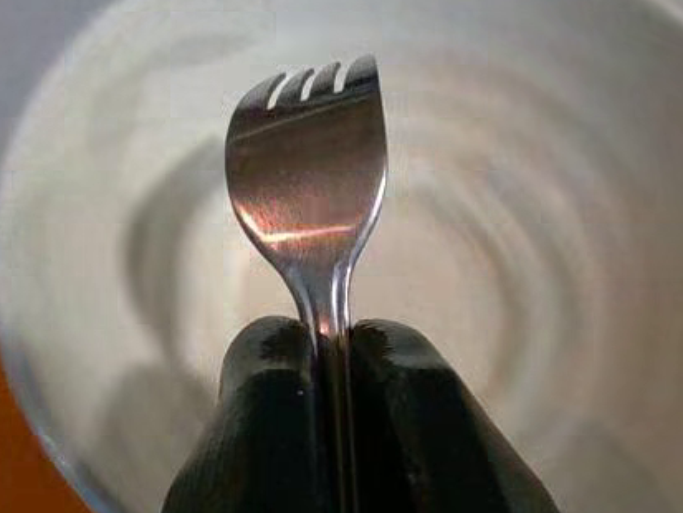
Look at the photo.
Q: The metal fork at (310,187) is it farther from camera than point (672,252)? Answer yes or no.
A: no
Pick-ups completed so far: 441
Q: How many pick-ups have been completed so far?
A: 441 pick-ups
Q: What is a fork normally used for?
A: Picking up and eating food
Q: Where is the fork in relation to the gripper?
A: The fork is held between the gripper's two dark fingers.
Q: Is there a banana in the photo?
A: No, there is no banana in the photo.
